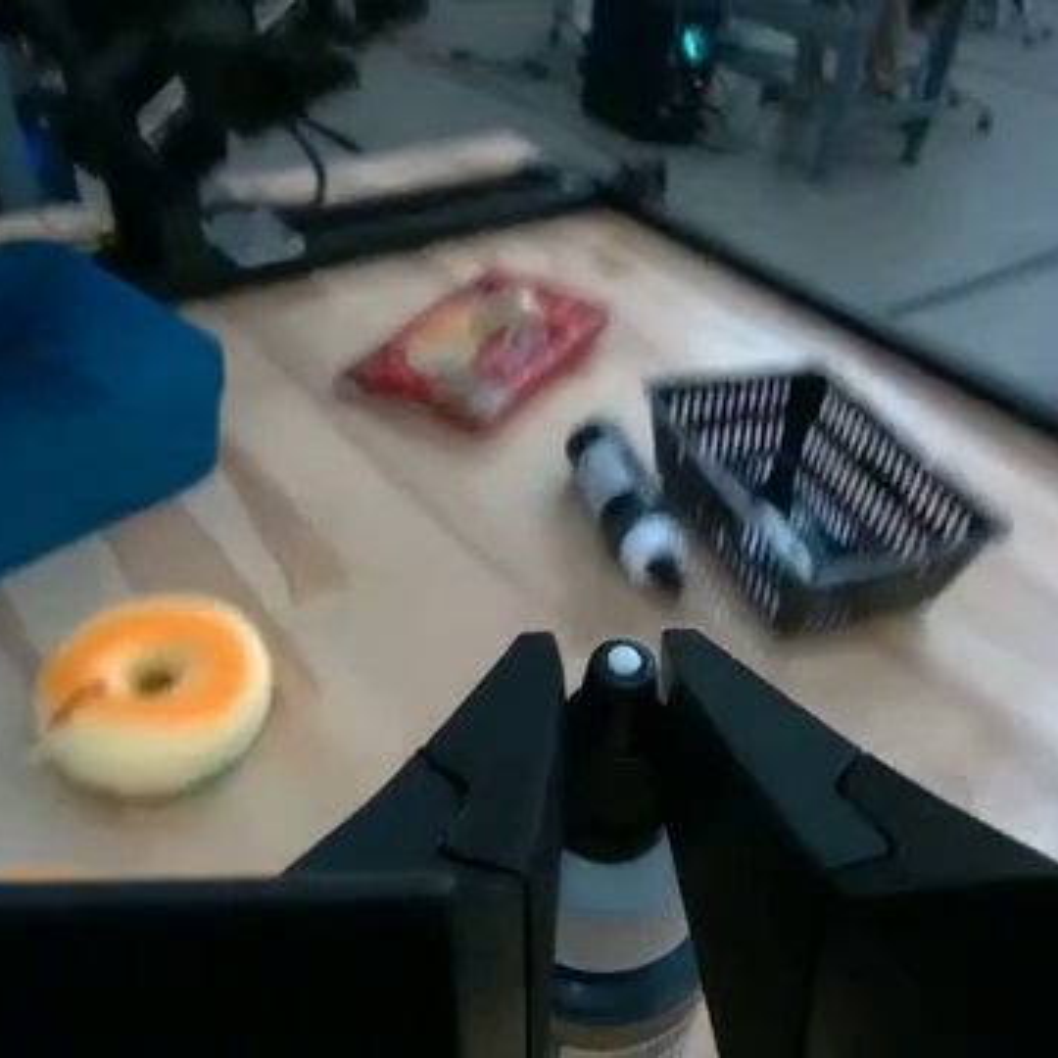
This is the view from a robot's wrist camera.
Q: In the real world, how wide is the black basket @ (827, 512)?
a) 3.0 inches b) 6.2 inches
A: b
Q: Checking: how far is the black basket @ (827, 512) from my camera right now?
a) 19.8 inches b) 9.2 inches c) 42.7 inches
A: a
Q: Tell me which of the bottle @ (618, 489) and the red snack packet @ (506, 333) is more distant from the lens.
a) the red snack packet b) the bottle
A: a
